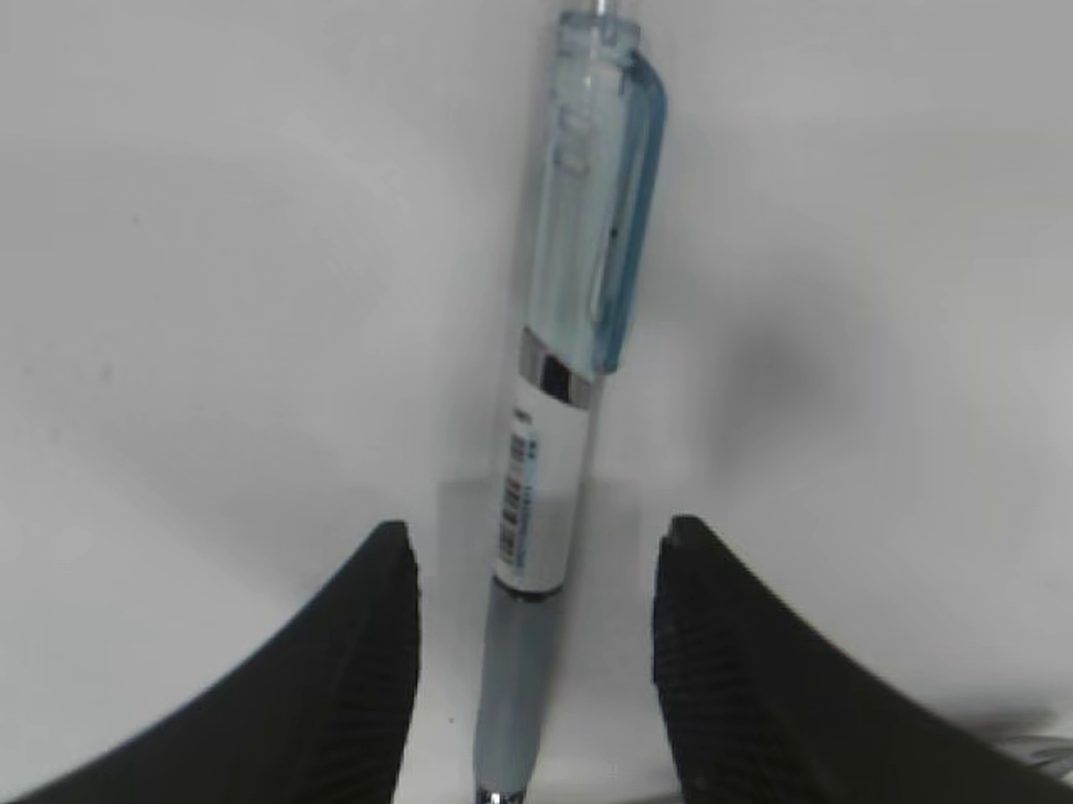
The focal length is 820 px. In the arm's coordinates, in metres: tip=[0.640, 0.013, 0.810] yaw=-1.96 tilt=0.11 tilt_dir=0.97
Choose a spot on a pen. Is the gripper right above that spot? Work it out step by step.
Pen: at (562, 386)
Where the gripper would land: (535, 520)
Offset right in the image ≈ 0.004 m
Offset up in the image ≈ 0.022 m
Image right, in the arm's axes = (cos(yaw), sin(yaw)) = (cos(-1.96), sin(-1.96)) = (-0.379, -0.925)
Image up, in the arm's axes = (-sin(yaw), cos(yaw)) = (0.925, -0.379)
Move = offset right * image right + offset up * image up = 0.004 * (-0.379, -0.925) + 0.022 * (0.925, -0.379) = (0.019, -0.012) m
Goal = tip + move = (0.640, 0.013) + (0.019, -0.012) = (0.659, 0.001) m
Length of the move = sqrt(0.019^2 + (-0.012)^2) = 0.022 m
Lined up (within 0.02 m)? 0.022 >= 0.02, so no
